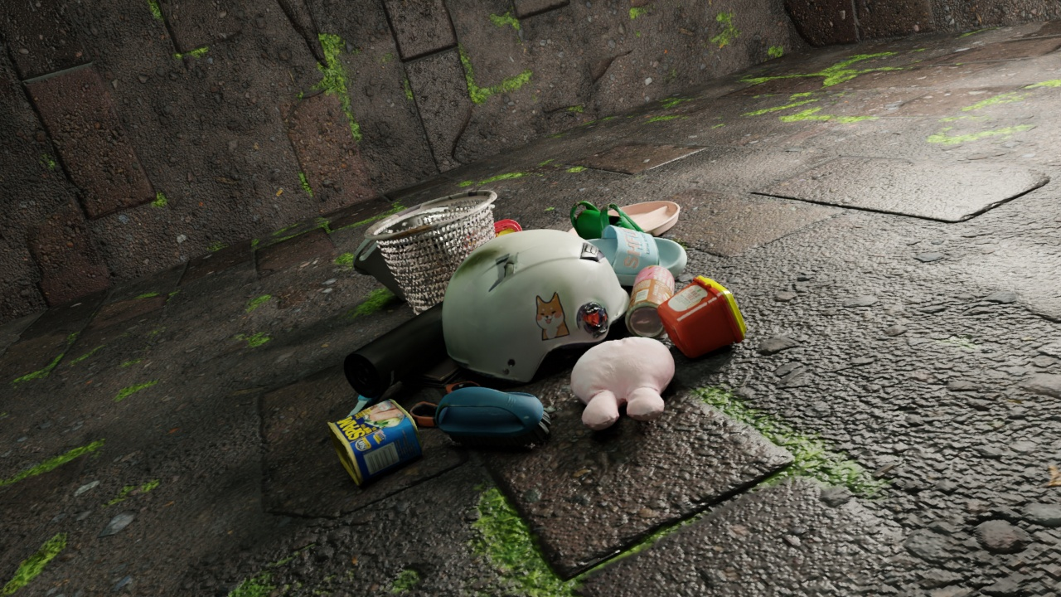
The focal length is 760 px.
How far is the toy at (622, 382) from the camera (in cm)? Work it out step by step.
Edge pixels: (570, 376), (673, 376)
Physical span ≈ 11.5 cm
Span in the image = 673 - 570 = 103 px
Distance from the camera = focal length * physical span / span in the image = 760 * 11.5 / 103 = 84.9 cm
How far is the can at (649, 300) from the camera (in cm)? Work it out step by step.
Edge pixels: (660, 265), (642, 337)
Physical span ≈ 10.1 cm
Span in the image = sqrt((660 - 642)^2 + (337 - 265)^2) = 74 px
Distance from the camera = focal length * physical span / span in the image = 760 * 10.1 / 74 = 103.7 cm
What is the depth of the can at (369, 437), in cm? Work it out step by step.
Edge pixels: (339, 458), (416, 425)
Physical span ≈ 9.9 cm
Span in the image = sqrt((416 - 339)^2 + (458 - 425)^2) = 84 px
Distance from the camera = focal length * physical span / span in the image = 760 * 9.9 / 84 = 89.6 cm
